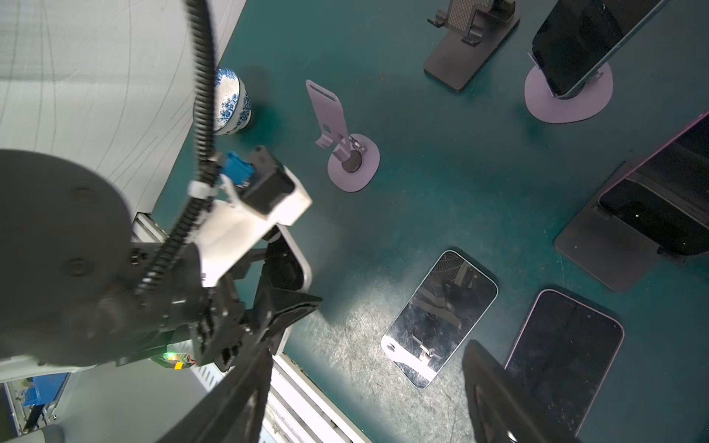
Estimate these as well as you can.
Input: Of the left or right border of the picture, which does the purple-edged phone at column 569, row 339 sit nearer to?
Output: right
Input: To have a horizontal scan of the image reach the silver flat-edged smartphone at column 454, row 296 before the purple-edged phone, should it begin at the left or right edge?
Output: left
